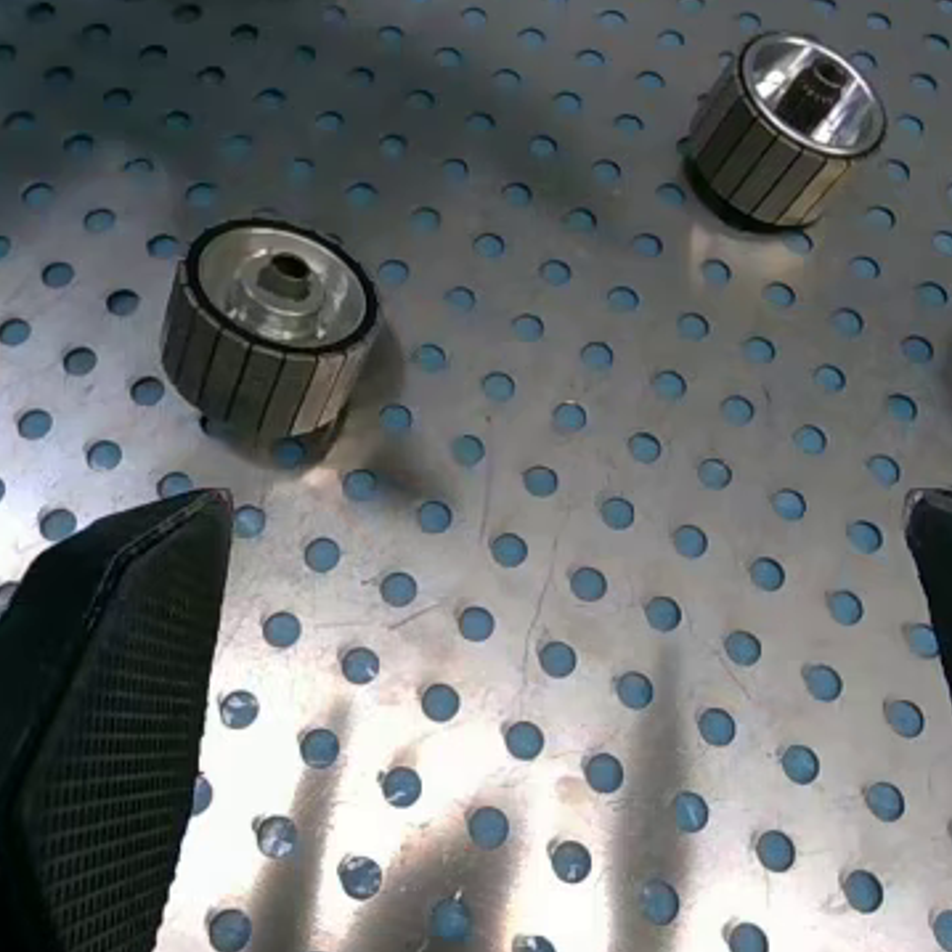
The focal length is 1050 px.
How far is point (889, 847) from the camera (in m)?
0.172
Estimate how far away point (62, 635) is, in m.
0.070
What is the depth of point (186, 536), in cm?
9.0
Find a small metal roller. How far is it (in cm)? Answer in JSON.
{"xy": [791, 115], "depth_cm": 21.6}
